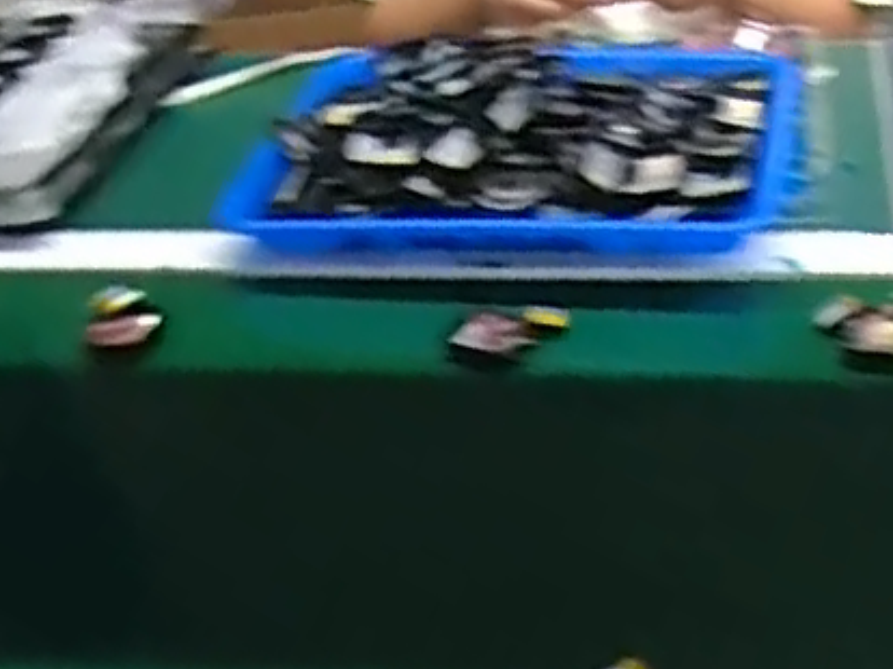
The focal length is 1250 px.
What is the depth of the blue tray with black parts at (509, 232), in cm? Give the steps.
Edge pixels: (249, 152), (800, 152)
Physical size: about 34.5 cm
Size in the image = 800 - 249 = 551 px
Depth = focal length * physical size / size in the image = 1250 * 34.5 / 551 = 78.3 cm
